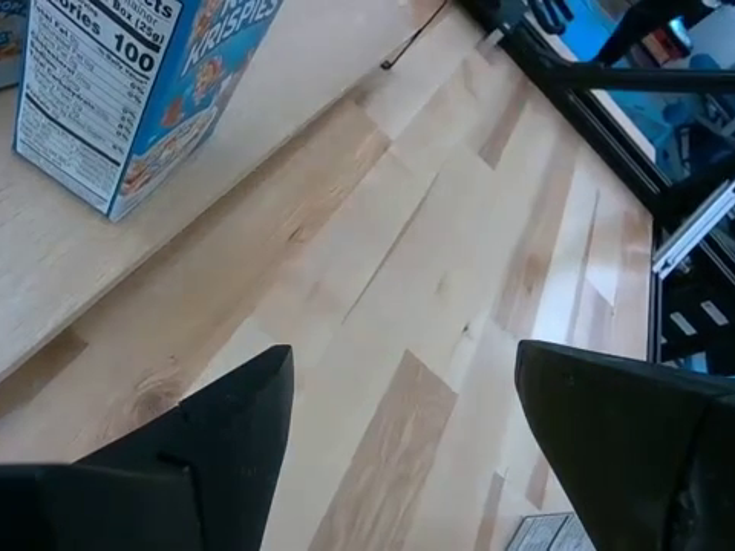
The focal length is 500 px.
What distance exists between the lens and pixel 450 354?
0.330m

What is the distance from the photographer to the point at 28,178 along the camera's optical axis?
0.576 feet

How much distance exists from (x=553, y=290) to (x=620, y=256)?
163mm

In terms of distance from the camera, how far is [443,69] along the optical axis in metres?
0.495

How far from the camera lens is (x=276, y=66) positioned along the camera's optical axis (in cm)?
28.3

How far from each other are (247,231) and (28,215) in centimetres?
11.8

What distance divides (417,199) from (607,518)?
1.053 feet

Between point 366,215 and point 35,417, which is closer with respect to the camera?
point 35,417

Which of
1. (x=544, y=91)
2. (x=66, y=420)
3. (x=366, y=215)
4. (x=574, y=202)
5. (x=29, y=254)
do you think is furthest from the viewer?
(x=544, y=91)

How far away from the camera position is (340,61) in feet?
1.056

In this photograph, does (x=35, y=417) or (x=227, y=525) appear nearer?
(x=227, y=525)

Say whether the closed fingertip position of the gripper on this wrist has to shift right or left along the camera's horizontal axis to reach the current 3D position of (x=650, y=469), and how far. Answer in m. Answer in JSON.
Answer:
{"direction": "right", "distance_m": 0.029}

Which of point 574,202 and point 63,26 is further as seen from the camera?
point 574,202

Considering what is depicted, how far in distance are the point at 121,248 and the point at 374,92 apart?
28.1 cm

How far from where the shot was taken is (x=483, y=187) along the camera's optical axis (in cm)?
44.6

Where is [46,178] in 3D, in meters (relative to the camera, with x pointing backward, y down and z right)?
(-0.179, -0.036, -0.118)

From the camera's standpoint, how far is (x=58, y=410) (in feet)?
0.621

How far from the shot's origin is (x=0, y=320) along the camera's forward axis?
15.3 centimetres

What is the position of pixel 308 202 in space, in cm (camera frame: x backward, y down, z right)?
(-31.4, -4.6, -3.7)

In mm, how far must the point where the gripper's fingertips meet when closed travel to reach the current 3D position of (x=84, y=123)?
112

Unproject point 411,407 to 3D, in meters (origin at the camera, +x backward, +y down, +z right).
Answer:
(-0.292, 0.078, 0.025)

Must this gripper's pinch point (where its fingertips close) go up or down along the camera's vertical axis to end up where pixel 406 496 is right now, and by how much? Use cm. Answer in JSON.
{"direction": "down", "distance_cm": 9.9}

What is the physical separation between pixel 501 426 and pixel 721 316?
21.61 inches

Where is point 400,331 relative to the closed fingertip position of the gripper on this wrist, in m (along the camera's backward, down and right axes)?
(-0.203, 0.015, 0.012)

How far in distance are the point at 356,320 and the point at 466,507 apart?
4.92 inches

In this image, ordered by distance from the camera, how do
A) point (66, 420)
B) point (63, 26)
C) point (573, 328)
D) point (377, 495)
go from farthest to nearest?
point (573, 328) > point (377, 495) > point (66, 420) > point (63, 26)

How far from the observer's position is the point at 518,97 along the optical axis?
0.573 meters
